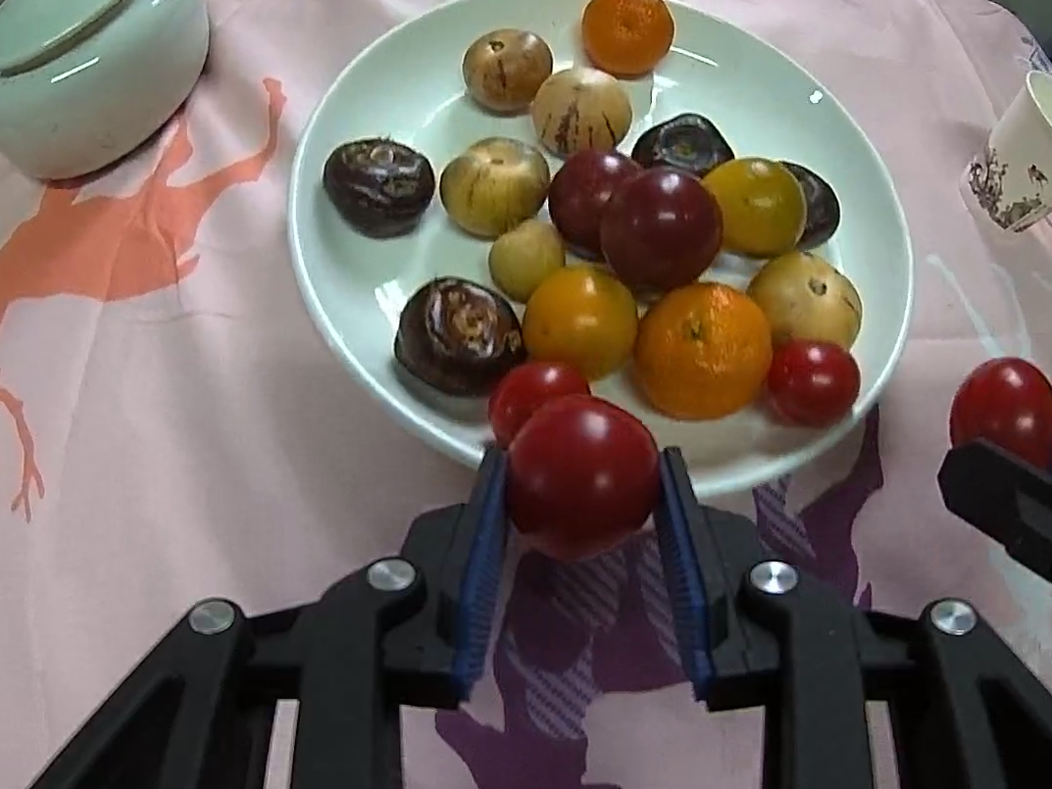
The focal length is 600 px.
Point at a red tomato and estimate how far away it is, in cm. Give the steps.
Location: (582, 477)
Edge pixels: (522, 533), (636, 420)
Span in the image = √((636 − 522)² + (533 − 420)²) = 161 px
Actual span ≈ 3.1 cm
Distance = focal length × actual span / span in the image = 600 × 3.1 / 161 = 11.6 cm
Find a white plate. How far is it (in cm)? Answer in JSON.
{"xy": [776, 80], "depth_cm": 28.3}
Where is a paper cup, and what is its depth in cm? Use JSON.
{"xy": [1038, 169], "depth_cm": 24.1}
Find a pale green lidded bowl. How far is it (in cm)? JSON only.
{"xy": [90, 75], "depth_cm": 18.3}
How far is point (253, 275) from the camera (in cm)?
21.0
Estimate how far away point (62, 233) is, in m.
0.20
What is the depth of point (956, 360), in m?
0.25
